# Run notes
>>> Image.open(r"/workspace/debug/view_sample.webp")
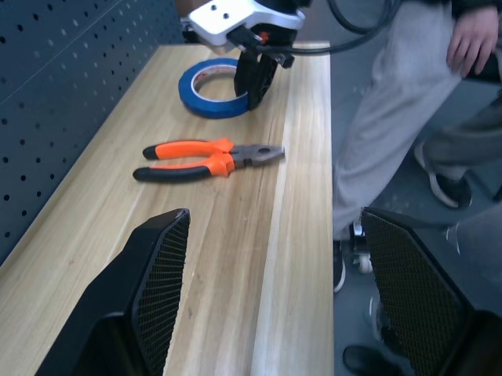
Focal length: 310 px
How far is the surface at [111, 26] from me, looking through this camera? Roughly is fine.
41 cm
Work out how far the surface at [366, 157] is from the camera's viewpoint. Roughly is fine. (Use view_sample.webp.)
82 cm
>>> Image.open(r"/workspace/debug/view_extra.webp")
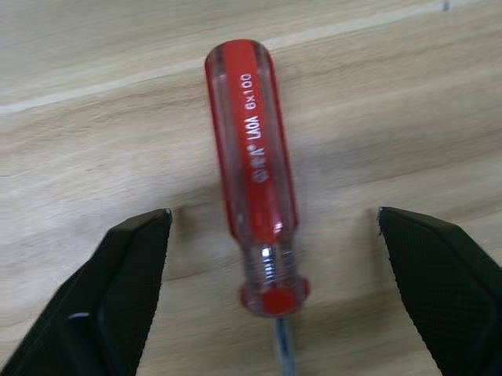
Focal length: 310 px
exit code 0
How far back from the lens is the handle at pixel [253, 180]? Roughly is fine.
10 cm
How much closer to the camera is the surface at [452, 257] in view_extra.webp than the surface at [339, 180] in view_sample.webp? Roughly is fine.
82 cm
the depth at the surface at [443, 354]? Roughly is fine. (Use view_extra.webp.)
7 cm
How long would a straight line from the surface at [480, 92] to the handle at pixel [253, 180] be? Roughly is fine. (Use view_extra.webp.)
9 cm
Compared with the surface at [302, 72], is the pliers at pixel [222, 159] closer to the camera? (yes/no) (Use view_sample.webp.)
yes
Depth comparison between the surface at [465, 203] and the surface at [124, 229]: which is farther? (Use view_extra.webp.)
the surface at [465, 203]
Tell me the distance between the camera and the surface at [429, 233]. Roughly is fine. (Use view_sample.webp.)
8 cm
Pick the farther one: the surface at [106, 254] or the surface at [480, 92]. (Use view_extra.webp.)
the surface at [480, 92]
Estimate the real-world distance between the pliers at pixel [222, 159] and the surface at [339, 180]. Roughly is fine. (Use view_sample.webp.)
64 cm
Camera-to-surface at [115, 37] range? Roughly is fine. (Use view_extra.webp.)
12 cm
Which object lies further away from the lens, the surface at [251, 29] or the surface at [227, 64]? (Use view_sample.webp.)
the surface at [227, 64]
